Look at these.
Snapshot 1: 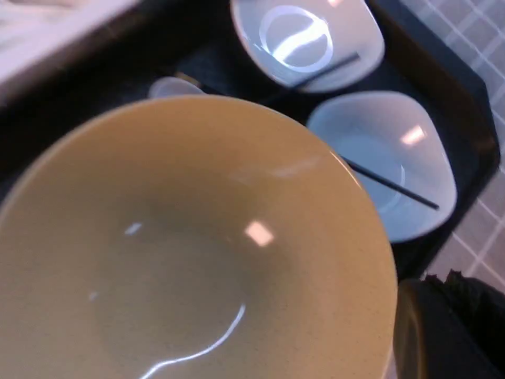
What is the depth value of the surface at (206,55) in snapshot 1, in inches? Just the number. 15.1
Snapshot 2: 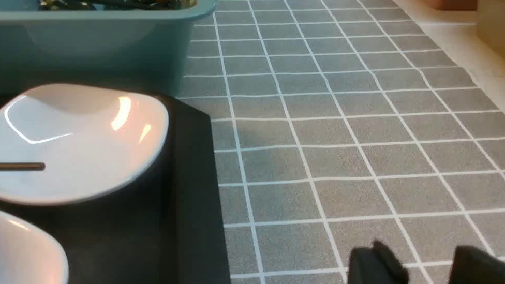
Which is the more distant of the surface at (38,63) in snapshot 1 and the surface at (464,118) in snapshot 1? surface at (464,118) in snapshot 1
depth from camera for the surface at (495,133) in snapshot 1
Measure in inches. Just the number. 17.3
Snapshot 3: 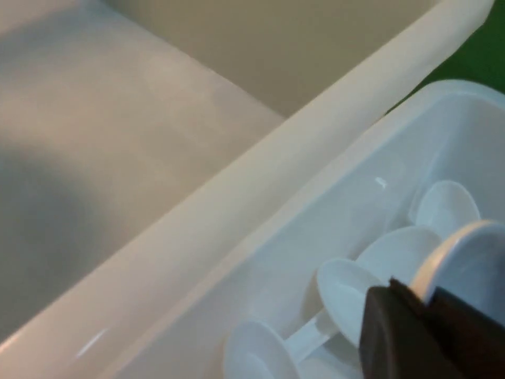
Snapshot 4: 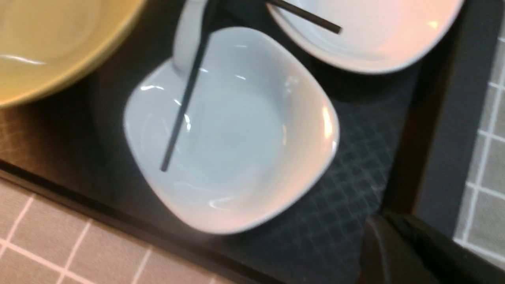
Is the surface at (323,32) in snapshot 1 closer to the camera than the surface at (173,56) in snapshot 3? yes
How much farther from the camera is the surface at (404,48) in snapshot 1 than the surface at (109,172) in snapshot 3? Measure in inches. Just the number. 2.6
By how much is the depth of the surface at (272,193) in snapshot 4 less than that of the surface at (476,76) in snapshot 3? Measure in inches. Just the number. 3.0
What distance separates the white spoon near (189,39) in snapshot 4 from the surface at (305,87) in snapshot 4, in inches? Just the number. 3.4
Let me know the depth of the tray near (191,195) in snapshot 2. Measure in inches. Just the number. 11.2
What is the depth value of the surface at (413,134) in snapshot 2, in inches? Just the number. 15.5
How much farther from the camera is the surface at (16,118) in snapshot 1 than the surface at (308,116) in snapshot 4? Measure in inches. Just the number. 2.8
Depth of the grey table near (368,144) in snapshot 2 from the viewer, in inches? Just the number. 14.9
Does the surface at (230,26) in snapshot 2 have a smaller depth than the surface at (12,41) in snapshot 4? no
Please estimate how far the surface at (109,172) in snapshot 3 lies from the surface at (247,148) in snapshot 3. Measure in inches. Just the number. 4.5
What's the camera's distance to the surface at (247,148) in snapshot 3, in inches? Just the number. 15.8
